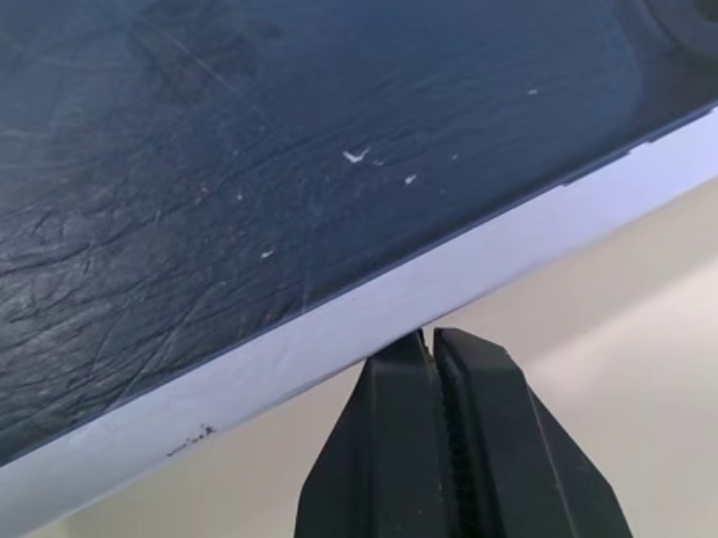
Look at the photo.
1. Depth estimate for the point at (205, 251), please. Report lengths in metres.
Its depth is about 0.087 metres.
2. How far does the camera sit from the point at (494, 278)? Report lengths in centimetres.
About 8.5 centimetres from the camera.
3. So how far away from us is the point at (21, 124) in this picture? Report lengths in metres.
About 0.089 metres from the camera.
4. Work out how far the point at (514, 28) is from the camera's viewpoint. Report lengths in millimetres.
98 millimetres or so.
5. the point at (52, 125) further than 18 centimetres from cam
No.
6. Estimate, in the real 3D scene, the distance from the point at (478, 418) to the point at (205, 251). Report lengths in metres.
Close to 0.042 metres.
